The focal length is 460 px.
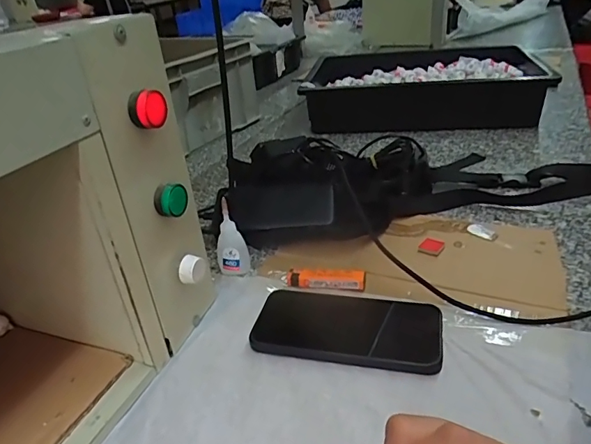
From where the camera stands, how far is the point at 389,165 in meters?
0.618

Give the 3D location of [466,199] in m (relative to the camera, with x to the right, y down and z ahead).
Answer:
(0.227, -0.030, 0.618)

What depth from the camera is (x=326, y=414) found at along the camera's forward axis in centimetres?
34.6

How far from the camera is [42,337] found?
0.443m

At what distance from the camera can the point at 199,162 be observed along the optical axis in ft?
2.797

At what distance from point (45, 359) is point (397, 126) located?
2.282 feet

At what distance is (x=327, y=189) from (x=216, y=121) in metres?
0.427

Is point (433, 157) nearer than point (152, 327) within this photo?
No

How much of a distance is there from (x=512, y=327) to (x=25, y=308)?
0.451 meters

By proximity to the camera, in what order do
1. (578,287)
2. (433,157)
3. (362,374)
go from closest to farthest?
(362,374) → (578,287) → (433,157)

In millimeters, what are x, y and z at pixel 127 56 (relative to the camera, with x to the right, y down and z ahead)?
(-121, -119, 336)

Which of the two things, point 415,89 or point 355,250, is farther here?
point 415,89

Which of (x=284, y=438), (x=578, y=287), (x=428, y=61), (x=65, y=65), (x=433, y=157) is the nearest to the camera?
(x=65, y=65)

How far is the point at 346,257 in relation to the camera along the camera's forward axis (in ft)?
1.740

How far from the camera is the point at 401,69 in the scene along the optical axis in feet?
3.484

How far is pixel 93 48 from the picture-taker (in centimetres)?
30.6

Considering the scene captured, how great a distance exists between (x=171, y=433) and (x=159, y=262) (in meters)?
0.134

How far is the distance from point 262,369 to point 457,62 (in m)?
0.896

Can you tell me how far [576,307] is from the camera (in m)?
0.435

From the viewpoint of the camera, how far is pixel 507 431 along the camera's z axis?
1.058 ft

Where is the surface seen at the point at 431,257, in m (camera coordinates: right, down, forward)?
(0.152, 0.040, 0.520)

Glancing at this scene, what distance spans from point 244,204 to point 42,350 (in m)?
0.283

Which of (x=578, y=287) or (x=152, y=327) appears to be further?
(x=578, y=287)
